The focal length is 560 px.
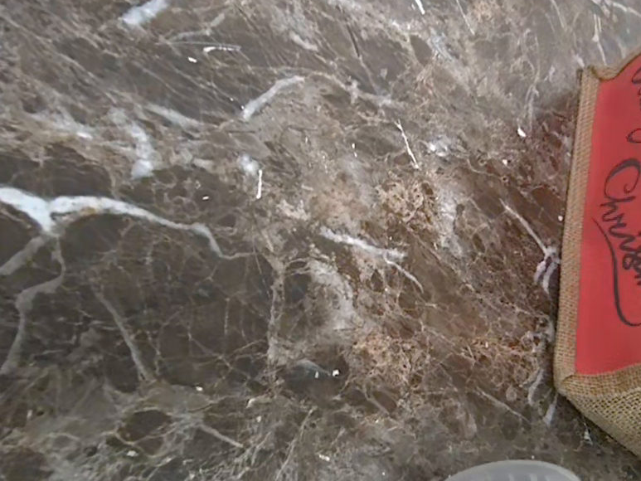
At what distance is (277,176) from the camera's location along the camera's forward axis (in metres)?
0.243

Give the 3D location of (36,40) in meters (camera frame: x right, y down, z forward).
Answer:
(-0.097, -0.063, 0.206)

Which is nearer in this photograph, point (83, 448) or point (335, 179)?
point (83, 448)

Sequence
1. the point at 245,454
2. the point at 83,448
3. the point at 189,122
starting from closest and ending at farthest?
the point at 83,448
the point at 245,454
the point at 189,122

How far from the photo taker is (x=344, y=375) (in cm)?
23.1

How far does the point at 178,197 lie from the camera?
0.216m

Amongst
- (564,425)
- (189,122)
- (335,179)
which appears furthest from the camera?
(564,425)

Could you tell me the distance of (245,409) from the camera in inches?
8.04

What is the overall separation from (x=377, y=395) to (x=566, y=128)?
24.9cm

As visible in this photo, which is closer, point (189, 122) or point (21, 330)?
point (21, 330)

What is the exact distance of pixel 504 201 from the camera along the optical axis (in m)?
0.324

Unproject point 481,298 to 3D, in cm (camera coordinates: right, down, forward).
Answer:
(8.6, 3.0, 28.9)

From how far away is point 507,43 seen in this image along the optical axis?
14.67 inches

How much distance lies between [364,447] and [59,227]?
138mm

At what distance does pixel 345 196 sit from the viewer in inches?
10.23

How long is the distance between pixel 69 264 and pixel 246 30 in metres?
0.126

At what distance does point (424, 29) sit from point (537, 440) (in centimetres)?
22.5

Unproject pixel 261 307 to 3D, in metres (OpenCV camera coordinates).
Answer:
(-0.022, 0.026, 0.220)

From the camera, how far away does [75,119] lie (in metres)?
0.205

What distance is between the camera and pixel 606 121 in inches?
15.06

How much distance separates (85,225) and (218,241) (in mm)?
47

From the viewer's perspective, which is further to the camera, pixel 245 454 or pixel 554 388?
pixel 554 388

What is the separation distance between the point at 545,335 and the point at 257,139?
0.192 meters
